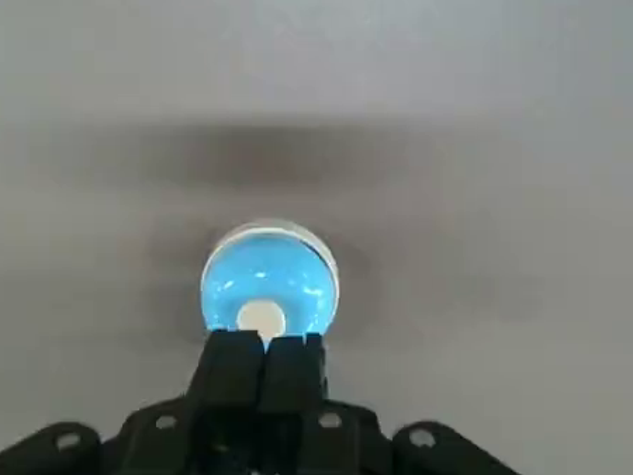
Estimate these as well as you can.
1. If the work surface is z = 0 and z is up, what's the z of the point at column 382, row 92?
0.0 inches
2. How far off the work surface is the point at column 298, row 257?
1.0 inches
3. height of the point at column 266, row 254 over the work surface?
1.0 inches
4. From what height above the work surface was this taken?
9.5 inches
